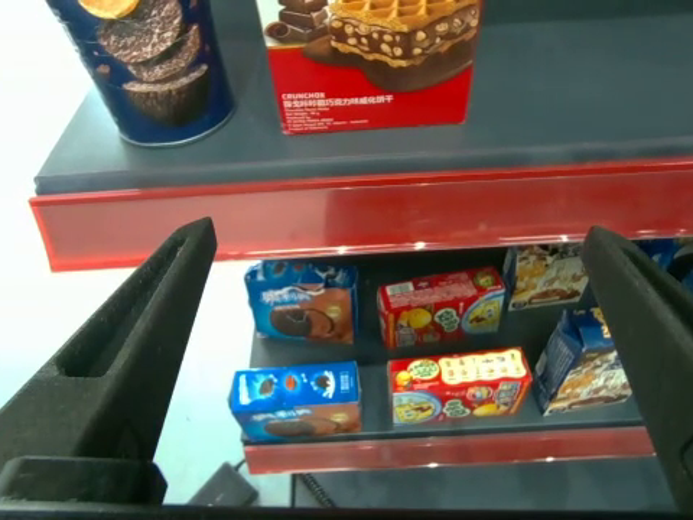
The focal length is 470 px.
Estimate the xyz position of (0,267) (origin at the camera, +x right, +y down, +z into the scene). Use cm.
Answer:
(-109.9, 2.6, 153.7)

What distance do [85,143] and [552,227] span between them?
0.829 ft

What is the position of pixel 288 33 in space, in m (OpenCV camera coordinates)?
(-0.026, -0.100, 0.213)

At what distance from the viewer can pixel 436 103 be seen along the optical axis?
9.46 inches

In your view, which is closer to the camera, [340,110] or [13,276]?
[340,110]

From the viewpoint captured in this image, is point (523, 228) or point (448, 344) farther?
point (448, 344)

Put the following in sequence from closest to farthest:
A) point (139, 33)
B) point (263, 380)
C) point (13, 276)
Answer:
point (139, 33), point (263, 380), point (13, 276)

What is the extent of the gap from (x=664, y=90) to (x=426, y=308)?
0.354m

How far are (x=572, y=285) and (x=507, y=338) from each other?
11.2 cm

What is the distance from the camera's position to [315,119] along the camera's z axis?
247 mm

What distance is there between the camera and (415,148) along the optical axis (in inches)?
9.45

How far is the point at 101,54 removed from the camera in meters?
0.221

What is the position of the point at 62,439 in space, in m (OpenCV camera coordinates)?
(-0.041, 0.026, 0.070)

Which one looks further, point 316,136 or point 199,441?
point 199,441

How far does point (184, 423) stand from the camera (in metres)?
1.096

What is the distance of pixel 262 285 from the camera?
1.960ft

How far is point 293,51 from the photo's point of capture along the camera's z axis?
219 millimetres

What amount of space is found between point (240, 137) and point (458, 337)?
0.445m

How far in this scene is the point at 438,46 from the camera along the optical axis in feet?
0.715

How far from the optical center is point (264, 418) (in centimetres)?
51.1

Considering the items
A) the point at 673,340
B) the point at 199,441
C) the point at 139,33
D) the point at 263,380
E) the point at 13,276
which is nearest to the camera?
the point at 673,340

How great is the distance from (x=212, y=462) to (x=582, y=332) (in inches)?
34.06
